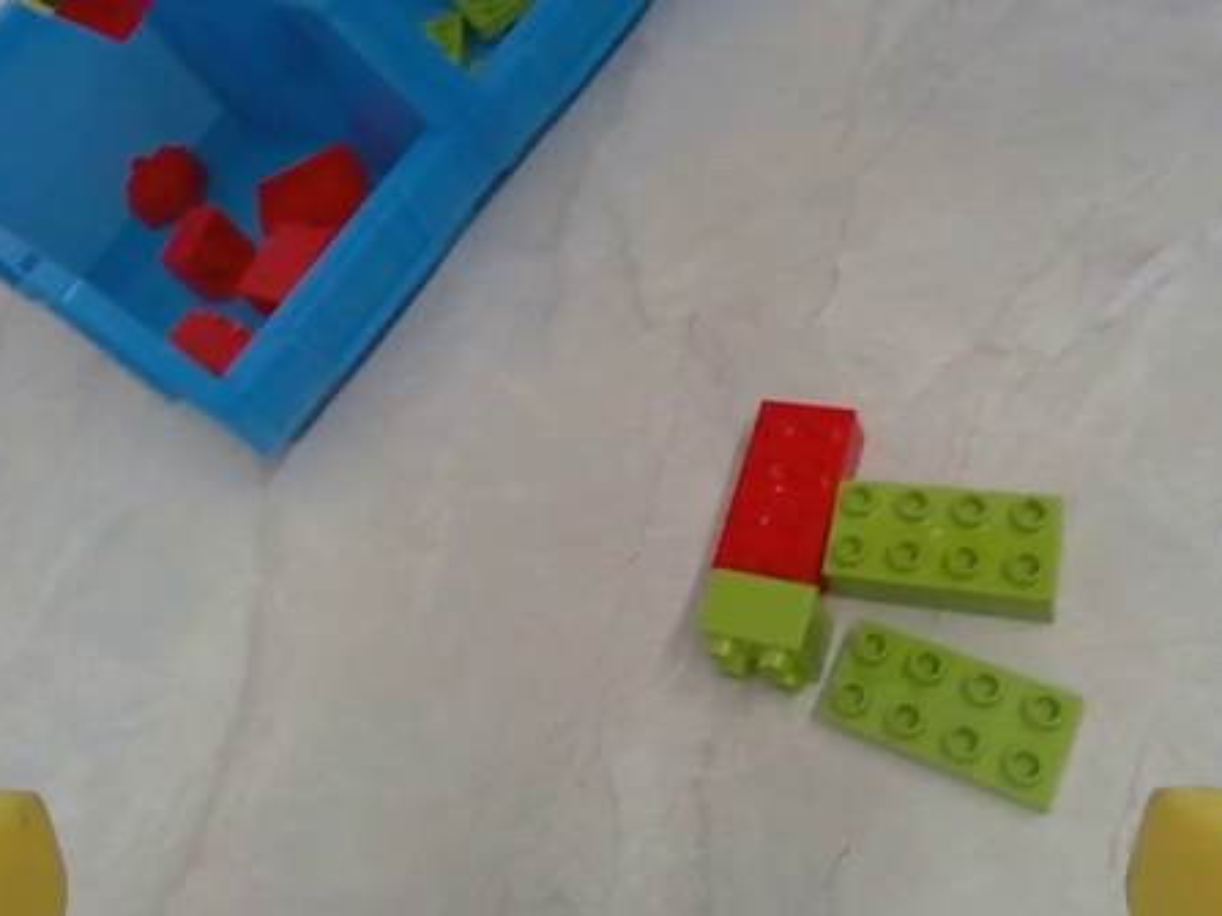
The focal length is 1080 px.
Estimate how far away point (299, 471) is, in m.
0.438
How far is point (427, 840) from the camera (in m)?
0.340
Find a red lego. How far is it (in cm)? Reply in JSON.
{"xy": [805, 449], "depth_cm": 33.6}
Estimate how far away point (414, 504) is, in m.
0.408
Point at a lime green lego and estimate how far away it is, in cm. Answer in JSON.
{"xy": [993, 725], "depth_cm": 28.7}
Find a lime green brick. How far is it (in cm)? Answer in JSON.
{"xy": [769, 627], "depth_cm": 30.0}
